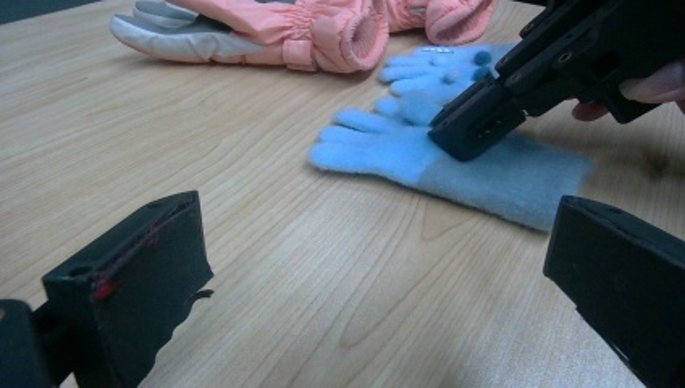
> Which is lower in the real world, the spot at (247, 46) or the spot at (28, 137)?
the spot at (28, 137)
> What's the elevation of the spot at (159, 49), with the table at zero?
0.016 m
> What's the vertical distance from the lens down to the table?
0.123 m
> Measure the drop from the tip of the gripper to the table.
0.039 m
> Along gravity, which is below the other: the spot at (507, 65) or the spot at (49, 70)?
the spot at (49, 70)
